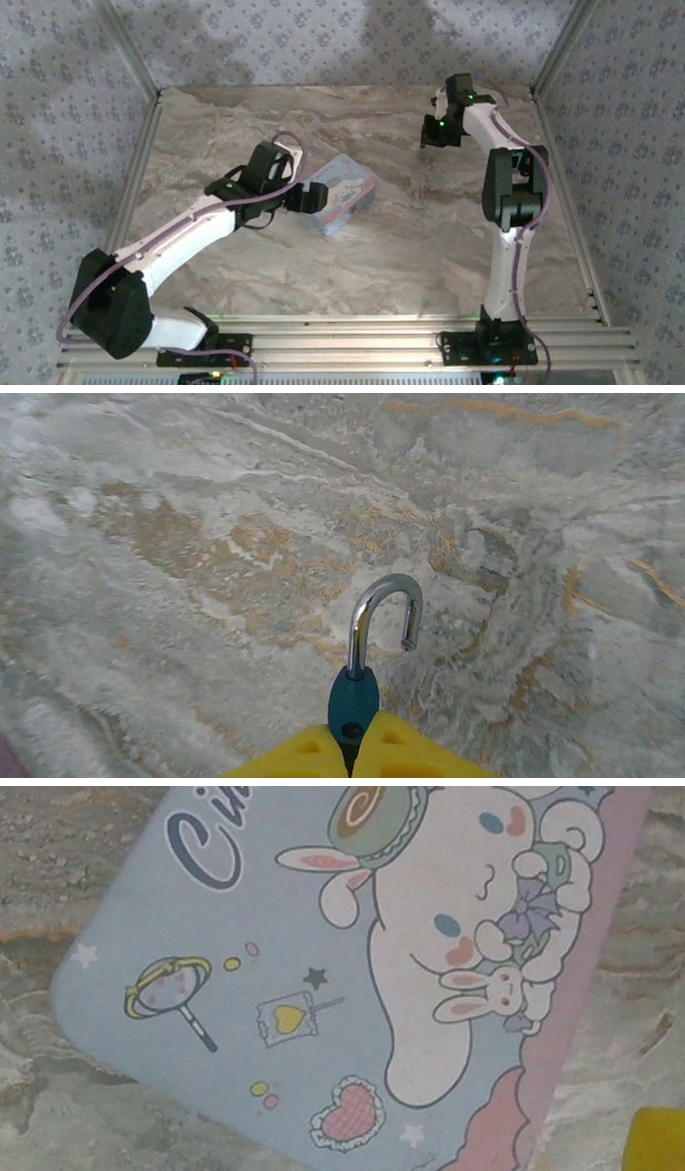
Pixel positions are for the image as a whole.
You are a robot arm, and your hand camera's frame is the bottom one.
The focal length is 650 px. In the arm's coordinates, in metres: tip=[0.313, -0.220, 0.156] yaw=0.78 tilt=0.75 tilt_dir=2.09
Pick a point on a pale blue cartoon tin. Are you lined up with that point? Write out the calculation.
Pale blue cartoon tin: at (370, 918)
Going straight down, the gripper lands at: (244, 1120)
Error right in the image: about 0.033 m
Error up in the image: about 0.050 m
Image right, in the arm's axes = (cos(yaw), sin(yaw)) = (cos(0.78), sin(0.78)) = (0.711, 0.703)
Image up, in the arm's axes = (-sin(yaw), cos(yaw)) = (-0.703, 0.711)
Move = error right * image right + error up * image up = 0.033 * (0.711, 0.703) + 0.050 * (-0.703, 0.711) = (-0.012, 0.059) m
Goal = tip + move = (0.313, -0.220) + (-0.012, 0.059) = (0.301, -0.161) m
Length of the move = sqrt((-0.012)^2 + 0.059^2) = 0.060 m
Lined up (within 0.02 m)? 0.060 >= 0.02, so no
